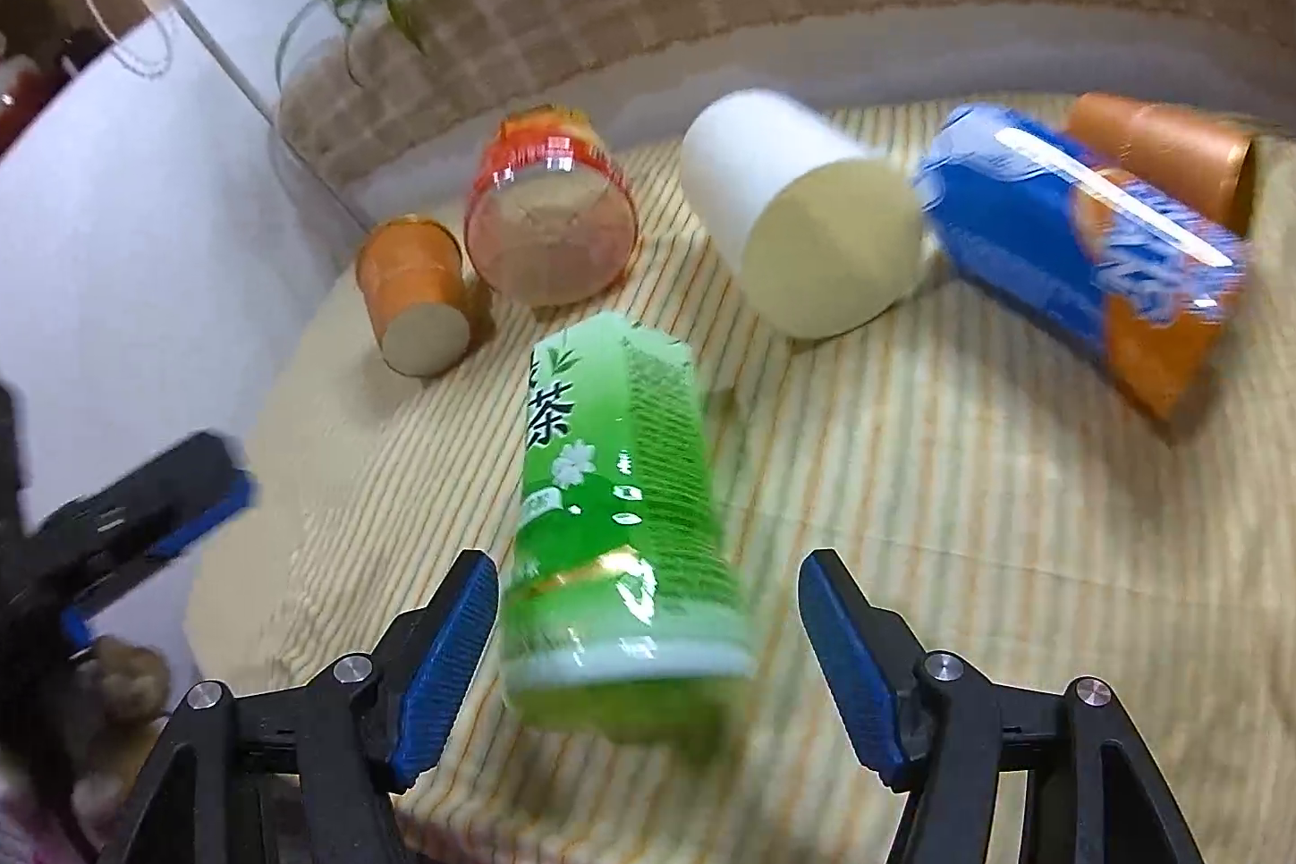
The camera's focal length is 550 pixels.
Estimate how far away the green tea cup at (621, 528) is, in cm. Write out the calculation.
True span ~ 5.4 cm
Edges: (518, 516), (722, 540)
Span in pixels = sqrt((722 - 518)**2 + (540 - 516)**2) = 205 px
Depth = focal length * true span / span in pixels = 550 * 5.4 / 205 = 14.5 cm
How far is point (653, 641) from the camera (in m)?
0.110
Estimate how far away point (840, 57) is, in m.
0.285
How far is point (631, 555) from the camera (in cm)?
12.4
